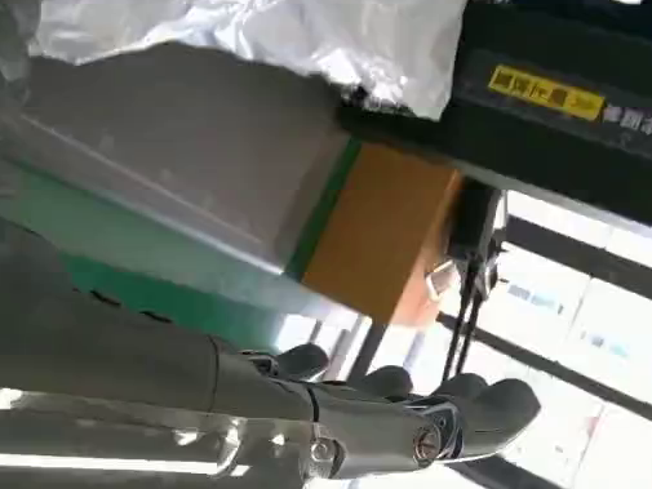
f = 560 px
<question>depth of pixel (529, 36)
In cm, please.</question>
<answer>43.8 centimeters</answer>
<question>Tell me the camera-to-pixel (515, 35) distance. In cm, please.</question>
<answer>44.3 centimeters</answer>
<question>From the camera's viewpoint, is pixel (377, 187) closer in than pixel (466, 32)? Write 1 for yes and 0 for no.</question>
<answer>0</answer>
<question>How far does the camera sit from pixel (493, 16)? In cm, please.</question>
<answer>45.3 centimeters</answer>
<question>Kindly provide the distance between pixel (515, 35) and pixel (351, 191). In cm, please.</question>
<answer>23.0 centimeters</answer>
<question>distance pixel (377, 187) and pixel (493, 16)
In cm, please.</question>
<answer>20.5 centimeters</answer>
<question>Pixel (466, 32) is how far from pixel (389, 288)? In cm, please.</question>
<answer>25.7 centimeters</answer>
